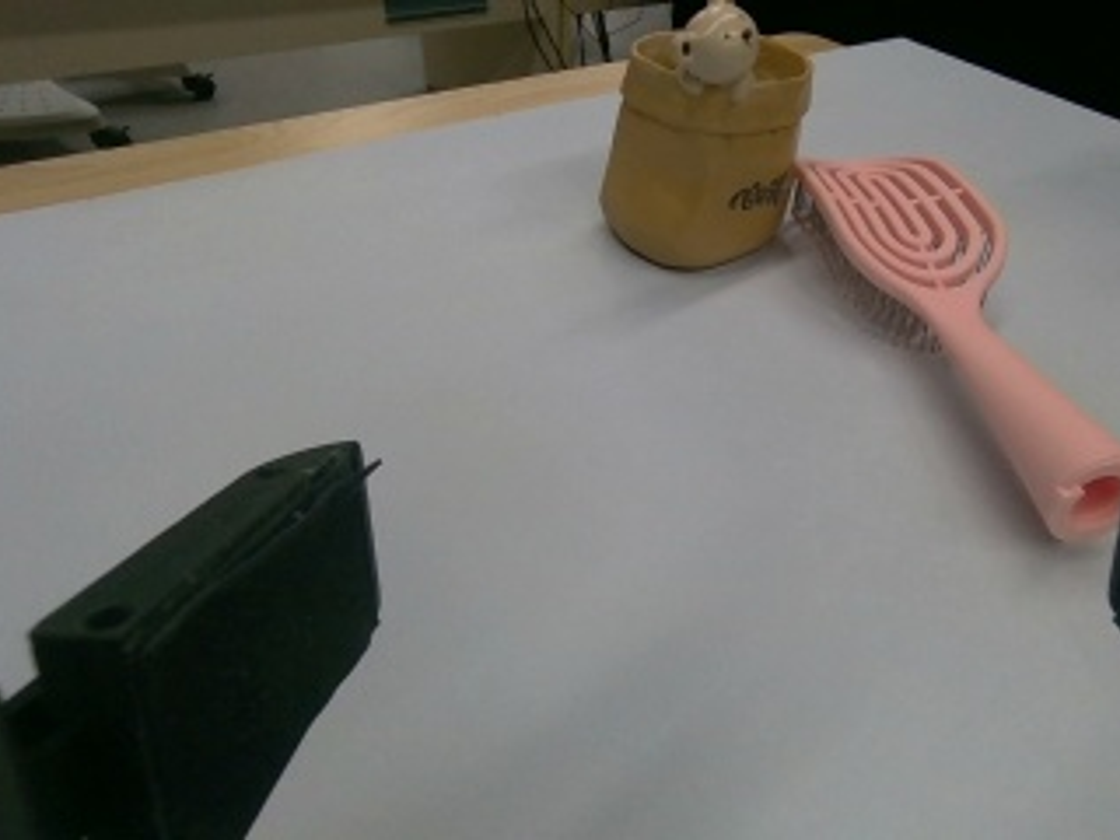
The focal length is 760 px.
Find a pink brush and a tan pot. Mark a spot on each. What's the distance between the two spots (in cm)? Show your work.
Pink brush: at (904, 218), depth ≈ 31.6 cm
Tan pot: at (701, 173), depth ≈ 29.6 cm
Difference across the image ≈ 8.7 cm
Depth difference = 31.6 - 29.6 = 2.0 cm
Distance = √(difference across the image² + depth difference²) = √(8.7² + 2.0²) = 8.9 cm
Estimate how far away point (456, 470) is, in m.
0.228
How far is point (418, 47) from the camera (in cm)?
213.2
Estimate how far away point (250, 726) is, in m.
0.068
